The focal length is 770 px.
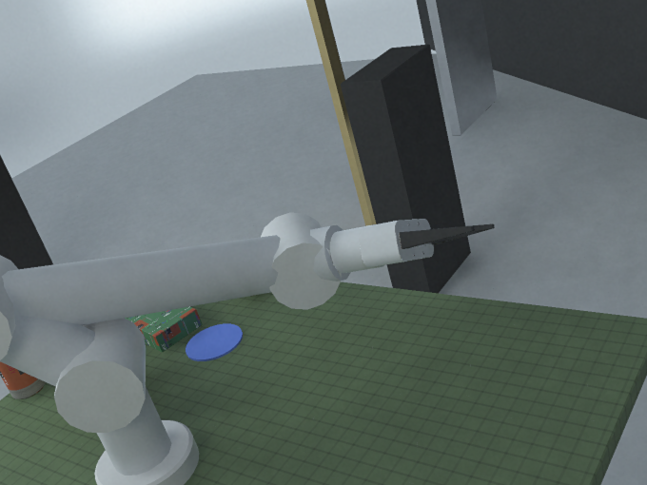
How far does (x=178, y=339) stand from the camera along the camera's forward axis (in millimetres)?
1375

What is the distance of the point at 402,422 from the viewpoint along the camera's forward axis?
3.410 ft

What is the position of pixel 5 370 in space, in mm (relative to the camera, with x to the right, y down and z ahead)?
(-540, 217, 1306)

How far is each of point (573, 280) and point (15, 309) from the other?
2.282 m

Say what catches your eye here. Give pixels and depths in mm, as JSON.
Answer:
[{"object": "coaster", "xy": [214, 342], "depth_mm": 1334}]

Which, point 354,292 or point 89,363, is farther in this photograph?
point 354,292

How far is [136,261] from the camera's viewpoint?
1016mm

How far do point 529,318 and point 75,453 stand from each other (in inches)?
28.27

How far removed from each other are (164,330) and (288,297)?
13.07 inches

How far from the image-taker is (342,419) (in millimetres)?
1077

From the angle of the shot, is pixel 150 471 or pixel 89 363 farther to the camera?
pixel 150 471

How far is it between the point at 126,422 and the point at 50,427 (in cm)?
33.9

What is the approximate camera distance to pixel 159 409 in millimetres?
1211

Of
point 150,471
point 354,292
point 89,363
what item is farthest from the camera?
point 354,292

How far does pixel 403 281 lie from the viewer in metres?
2.949

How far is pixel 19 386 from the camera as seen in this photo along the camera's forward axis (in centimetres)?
132.2

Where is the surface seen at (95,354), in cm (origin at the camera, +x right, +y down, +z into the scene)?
(-27.9, 13.7, 94.4)

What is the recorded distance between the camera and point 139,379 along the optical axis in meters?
0.953
